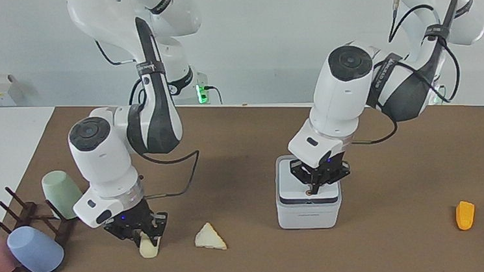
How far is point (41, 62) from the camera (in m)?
1.818
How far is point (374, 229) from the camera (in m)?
0.996
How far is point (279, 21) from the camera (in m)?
1.697
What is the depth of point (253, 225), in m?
0.994
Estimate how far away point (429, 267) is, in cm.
93.8
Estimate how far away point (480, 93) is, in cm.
210.1
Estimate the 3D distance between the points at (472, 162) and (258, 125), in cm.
62.4
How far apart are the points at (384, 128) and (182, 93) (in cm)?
66.9
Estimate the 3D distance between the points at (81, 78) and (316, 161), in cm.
168.3
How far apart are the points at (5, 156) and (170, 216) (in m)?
0.524
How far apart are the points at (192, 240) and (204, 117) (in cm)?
42.0
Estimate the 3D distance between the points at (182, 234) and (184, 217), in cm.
4.7
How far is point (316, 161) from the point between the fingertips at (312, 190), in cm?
22.1
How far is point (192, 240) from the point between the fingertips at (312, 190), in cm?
31.9
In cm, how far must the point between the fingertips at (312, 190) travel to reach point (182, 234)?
34.1
